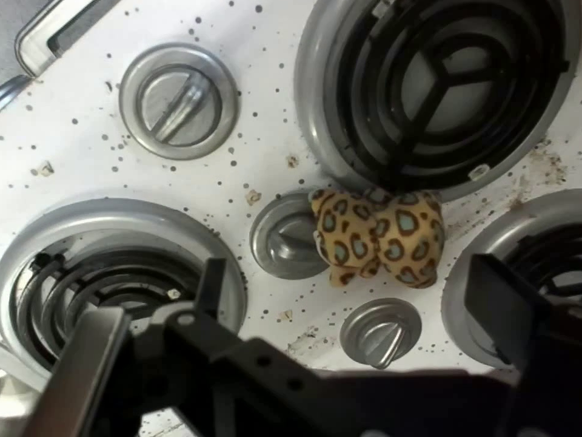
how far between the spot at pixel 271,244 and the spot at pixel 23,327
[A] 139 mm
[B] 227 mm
[A] 139 mm
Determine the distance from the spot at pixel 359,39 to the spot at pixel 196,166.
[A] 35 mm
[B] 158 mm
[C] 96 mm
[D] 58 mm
[C] 96 mm
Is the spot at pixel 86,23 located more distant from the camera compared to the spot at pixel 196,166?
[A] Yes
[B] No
[B] No
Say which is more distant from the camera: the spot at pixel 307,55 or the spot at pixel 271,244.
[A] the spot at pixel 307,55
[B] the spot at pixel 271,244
[B] the spot at pixel 271,244
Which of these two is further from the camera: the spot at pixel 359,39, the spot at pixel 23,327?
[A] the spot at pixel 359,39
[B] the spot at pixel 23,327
[B] the spot at pixel 23,327
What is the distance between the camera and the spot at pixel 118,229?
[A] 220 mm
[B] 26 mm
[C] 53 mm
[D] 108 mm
[A] 220 mm
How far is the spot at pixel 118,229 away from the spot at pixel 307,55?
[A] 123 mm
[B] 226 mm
[A] 123 mm
